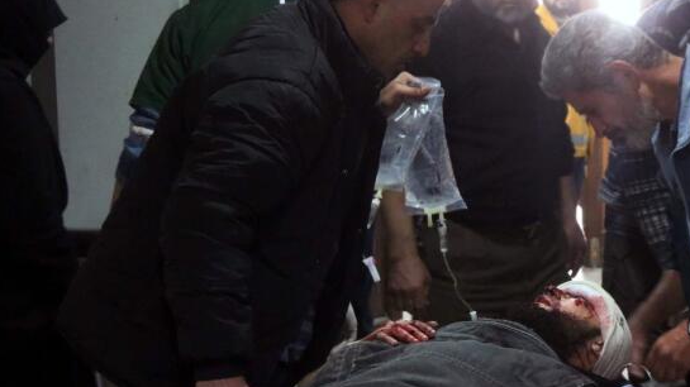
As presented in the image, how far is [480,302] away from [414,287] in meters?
0.41

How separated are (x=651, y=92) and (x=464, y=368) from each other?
0.66 meters

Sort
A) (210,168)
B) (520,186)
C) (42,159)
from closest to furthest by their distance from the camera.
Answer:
(210,168)
(42,159)
(520,186)

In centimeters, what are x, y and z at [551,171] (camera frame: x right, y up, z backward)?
(57, 6, -408)

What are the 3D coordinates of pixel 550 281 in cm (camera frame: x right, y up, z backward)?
(57, -24, -410)

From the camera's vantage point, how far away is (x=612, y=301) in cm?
276

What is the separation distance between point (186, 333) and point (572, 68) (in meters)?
0.85

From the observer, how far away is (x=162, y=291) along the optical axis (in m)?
2.55

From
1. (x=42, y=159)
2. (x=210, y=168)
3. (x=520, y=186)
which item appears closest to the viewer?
(x=210, y=168)

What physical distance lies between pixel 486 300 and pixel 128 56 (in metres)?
1.29

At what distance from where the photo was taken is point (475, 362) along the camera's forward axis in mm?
2387

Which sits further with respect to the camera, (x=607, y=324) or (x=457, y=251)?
(x=457, y=251)

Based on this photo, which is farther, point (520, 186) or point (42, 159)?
point (520, 186)

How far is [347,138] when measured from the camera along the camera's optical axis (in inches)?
101

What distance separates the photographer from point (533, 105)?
4.02 meters

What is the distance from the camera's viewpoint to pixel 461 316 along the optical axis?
4116mm

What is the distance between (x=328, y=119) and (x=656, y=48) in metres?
0.64

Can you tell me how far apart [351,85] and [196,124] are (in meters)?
0.27

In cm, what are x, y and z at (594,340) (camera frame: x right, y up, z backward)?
(46, -27, -271)

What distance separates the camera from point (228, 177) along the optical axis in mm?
2345

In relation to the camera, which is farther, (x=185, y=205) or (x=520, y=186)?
(x=520, y=186)

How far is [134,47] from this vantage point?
4439mm

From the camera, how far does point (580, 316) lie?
8.86 feet
